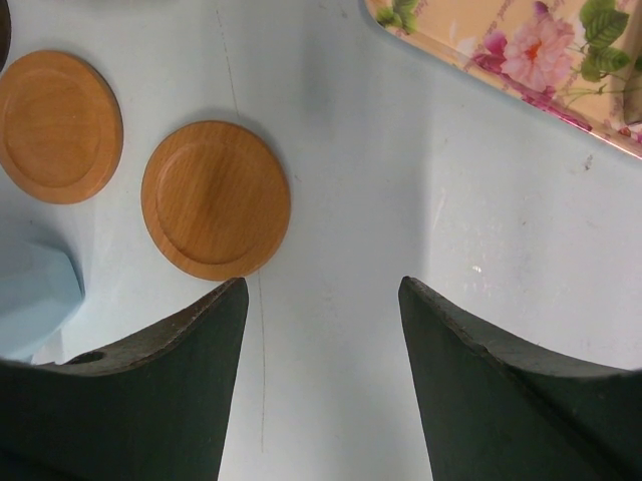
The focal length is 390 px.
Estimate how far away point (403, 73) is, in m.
0.194
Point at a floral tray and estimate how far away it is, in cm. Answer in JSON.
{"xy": [565, 55], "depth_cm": 17.5}
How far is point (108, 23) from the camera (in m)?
0.222
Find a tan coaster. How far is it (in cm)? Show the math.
Pixel: (215, 195)
Opposite edges: (215, 121), (215, 280)
Apparent size = 280 − 121 = 159 px
Real size ≈ 8.8 cm
Distance from the camera = focal length × real size ÷ apparent size = 390 × 8.8 ÷ 159 = 21.6 cm
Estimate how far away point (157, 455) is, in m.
0.074
